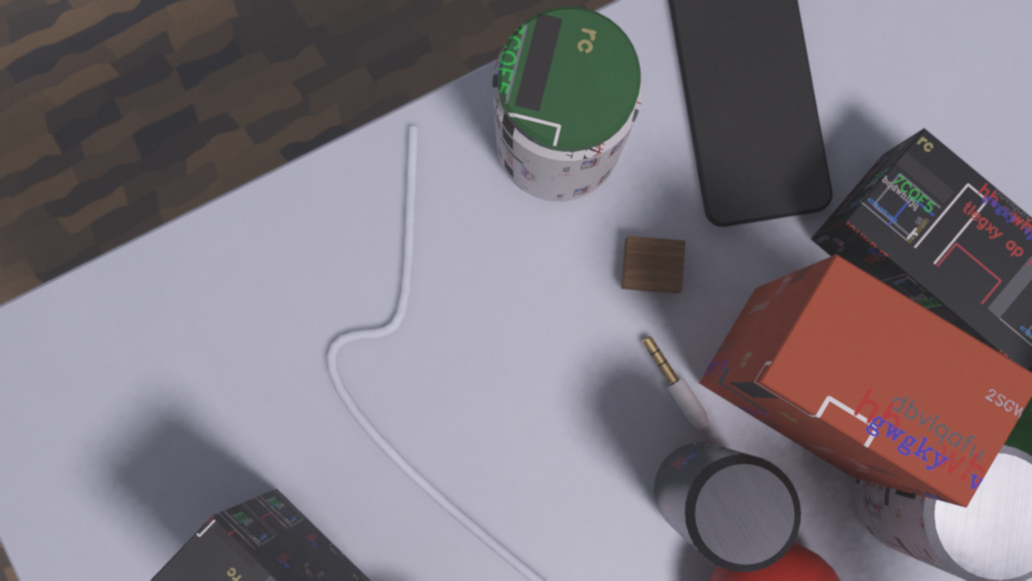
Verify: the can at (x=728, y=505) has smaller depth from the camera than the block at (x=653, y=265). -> yep
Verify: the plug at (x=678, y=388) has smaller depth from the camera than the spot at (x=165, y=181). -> yep
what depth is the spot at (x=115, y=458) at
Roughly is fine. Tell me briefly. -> It's 68cm away.
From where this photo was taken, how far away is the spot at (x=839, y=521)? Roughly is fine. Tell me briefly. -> Roughly 68cm.
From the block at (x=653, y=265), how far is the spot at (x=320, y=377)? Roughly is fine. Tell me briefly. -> Estimated: 20cm.
